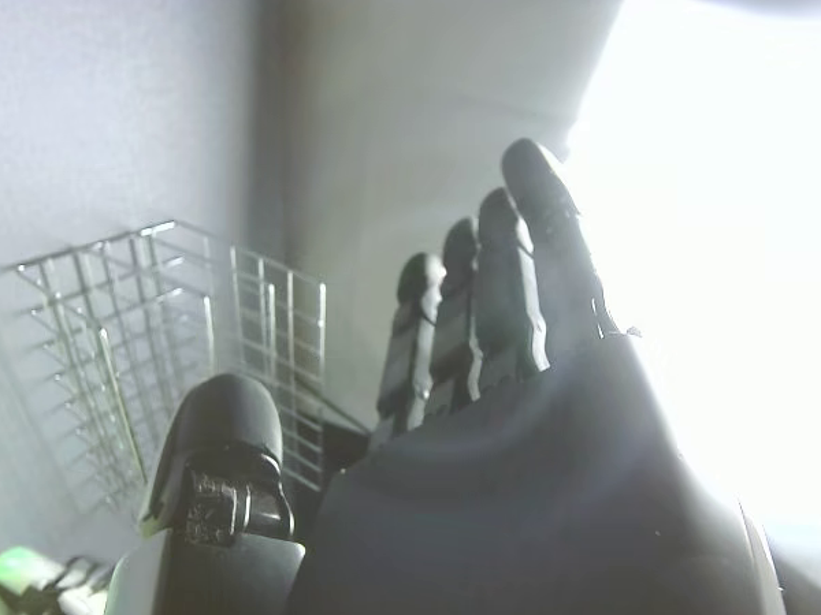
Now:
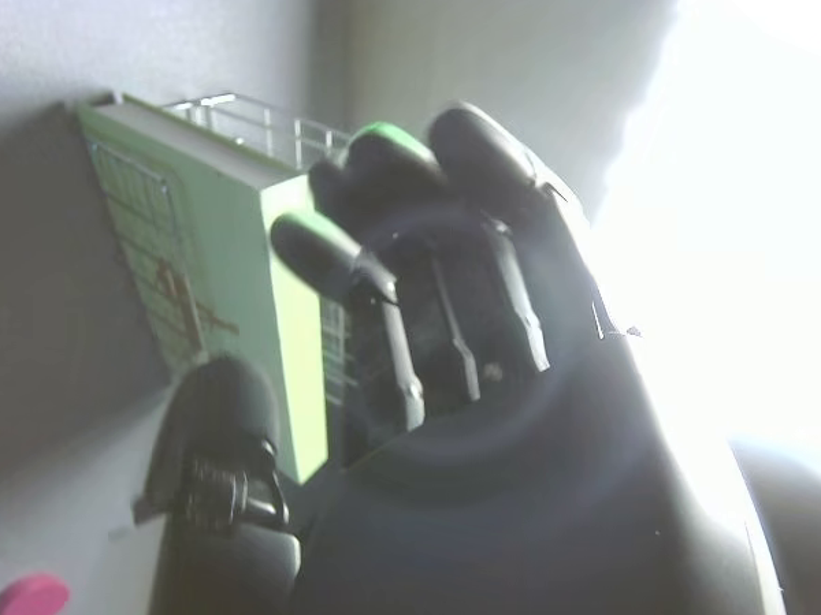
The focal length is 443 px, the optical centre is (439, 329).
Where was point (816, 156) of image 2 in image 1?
[697, 261]
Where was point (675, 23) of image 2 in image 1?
[567, 157]
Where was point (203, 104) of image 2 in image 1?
[144, 234]
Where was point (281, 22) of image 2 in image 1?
[222, 157]
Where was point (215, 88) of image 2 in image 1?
[157, 218]
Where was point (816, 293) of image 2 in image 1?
[717, 373]
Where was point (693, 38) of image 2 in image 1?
[583, 168]
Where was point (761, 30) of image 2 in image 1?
[638, 163]
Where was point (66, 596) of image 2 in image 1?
out of view
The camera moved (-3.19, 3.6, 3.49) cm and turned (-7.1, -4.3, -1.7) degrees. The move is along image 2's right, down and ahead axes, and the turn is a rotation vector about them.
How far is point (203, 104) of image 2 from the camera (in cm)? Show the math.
Same point in image 1: (144, 234)
Lens distortion: small
Without the rotation = (144, 234) rotated by (7.1, 4.3, 1.7) degrees = (184, 172)
Shift in y = 172 - 104 = 68 px
Pixels from centre = 172 - 329 = -157 px
Depth = (focal length * move down - pixels from centre * move ahead) / shift = (443 * 3.6 - (-157) * 3.49) / 68 = (1594.8 - (-547.93)) / 68 = 2142.73 / 68 = 31.5 cm
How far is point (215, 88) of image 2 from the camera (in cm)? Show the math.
Same point in image 1: (157, 218)
Lens distortion: small
Without the rotation = (157, 218) rotated by (7.1, 4.3, 1.7) degrees = (196, 156)
Shift in y = 156 - 88 = 68 px
Pixels from centre = 156 - 329 = -173 px
Depth = (focal length * move down - pixels from centre * move ahead) / shift = (443 * 3.6 - (-173) * 3.49) / 68 = (1594.8 - (-603.77)) / 68 = 2198.57 / 68 = 32.3 cm
